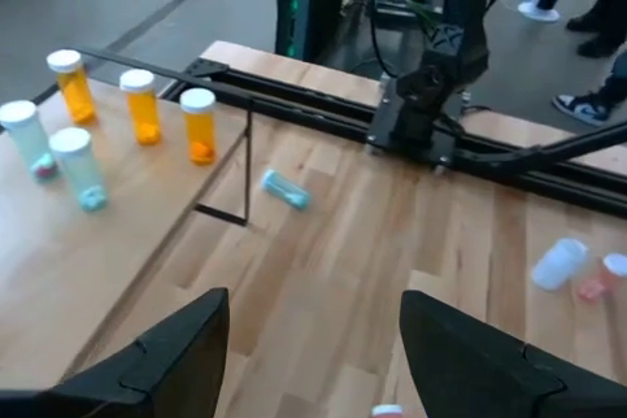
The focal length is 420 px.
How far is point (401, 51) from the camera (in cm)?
232.2
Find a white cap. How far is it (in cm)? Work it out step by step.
Location: (196, 98)
Opposite edges: (181, 101), (214, 101)
Size in pixels = 214 - 181 = 33 px
True size ~ 2.6 cm
Distance from the camera = focal length * true size / size in pixels = 420 * 2.6 / 33 = 33.1 cm
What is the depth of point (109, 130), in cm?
38.5
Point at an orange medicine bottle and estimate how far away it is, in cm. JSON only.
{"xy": [64, 60], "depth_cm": 35.1}
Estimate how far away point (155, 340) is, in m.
0.074
